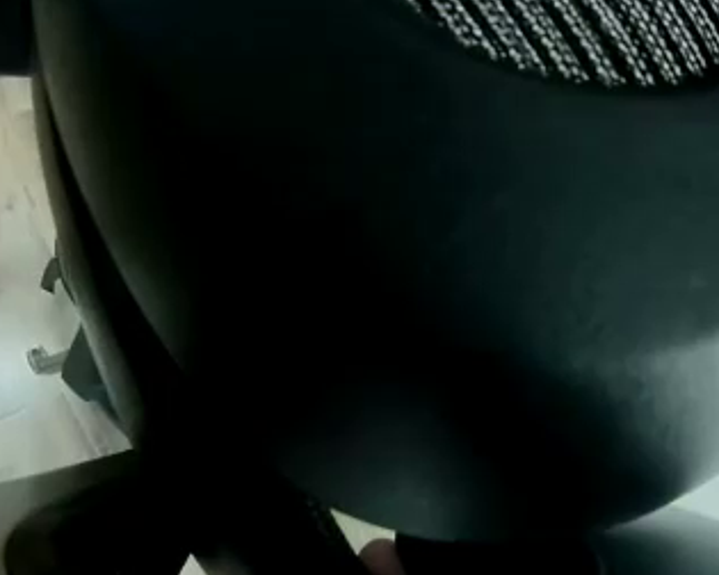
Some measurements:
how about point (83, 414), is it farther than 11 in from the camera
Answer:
yep
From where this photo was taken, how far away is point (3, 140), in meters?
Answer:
0.680 m
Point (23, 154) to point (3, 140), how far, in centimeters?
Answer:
8.9 cm
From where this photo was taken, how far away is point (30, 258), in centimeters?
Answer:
69.8 cm
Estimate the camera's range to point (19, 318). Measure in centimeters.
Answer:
64.3 cm
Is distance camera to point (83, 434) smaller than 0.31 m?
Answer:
nope
